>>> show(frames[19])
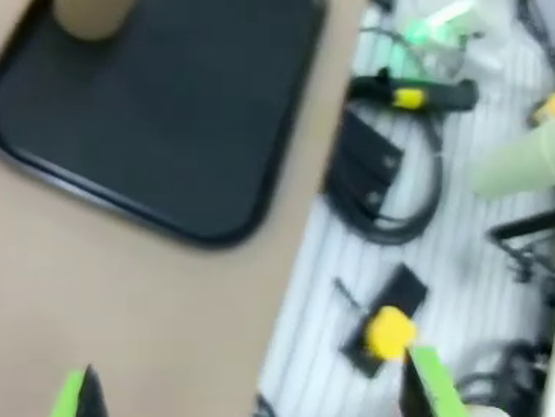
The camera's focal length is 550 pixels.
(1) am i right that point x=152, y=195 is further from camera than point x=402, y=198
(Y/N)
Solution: N
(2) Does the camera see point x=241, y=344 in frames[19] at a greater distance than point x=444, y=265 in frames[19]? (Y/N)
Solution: N
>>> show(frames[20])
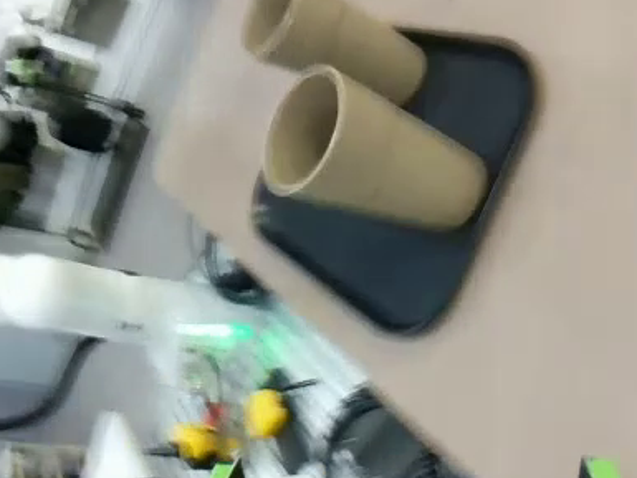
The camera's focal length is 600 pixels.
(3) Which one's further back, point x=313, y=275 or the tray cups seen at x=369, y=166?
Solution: point x=313, y=275
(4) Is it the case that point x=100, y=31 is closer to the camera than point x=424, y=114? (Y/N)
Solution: N
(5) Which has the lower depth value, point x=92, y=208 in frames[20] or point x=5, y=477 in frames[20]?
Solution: point x=5, y=477 in frames[20]
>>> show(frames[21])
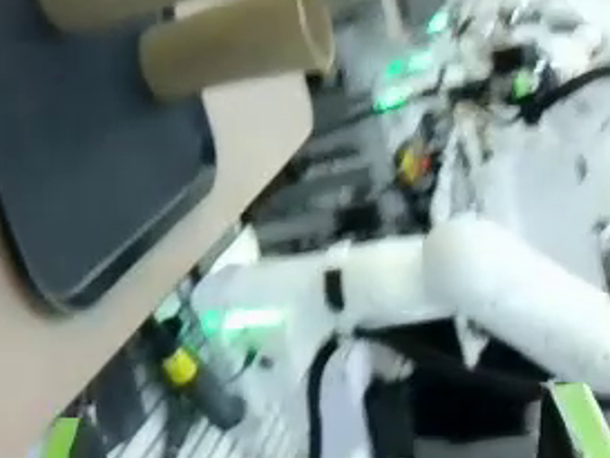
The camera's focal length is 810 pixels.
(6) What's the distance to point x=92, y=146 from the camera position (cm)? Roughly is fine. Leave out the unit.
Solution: 60
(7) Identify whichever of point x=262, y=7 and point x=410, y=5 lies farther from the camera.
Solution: point x=410, y=5
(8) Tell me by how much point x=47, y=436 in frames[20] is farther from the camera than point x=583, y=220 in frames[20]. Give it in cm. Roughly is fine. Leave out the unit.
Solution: 392
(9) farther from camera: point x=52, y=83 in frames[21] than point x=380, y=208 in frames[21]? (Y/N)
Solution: N
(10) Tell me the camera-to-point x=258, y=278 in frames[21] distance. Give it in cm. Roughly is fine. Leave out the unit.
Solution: 109
